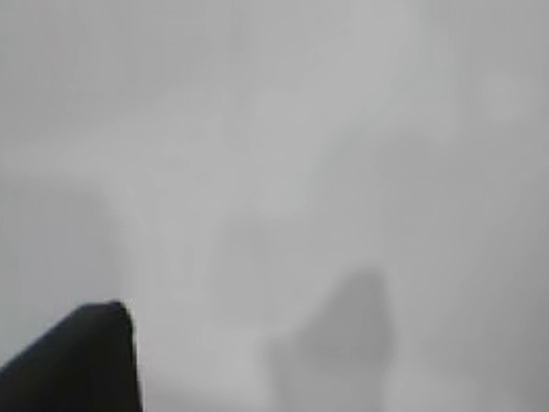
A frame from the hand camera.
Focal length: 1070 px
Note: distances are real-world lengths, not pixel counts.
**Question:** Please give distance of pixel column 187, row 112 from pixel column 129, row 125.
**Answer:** Estimated: 14 mm.

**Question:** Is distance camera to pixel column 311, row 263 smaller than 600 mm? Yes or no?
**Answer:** yes

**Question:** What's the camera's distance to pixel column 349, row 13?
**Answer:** Pixel column 349, row 13 sits about 274 mm away.

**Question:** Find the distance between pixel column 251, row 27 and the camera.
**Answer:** Around 270 mm.

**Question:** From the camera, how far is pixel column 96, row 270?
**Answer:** Roughly 257 mm.

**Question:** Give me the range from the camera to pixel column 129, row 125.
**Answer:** The depth is 263 mm.

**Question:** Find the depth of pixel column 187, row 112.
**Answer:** Its depth is about 265 mm.

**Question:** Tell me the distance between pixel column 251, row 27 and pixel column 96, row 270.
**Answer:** About 70 mm.

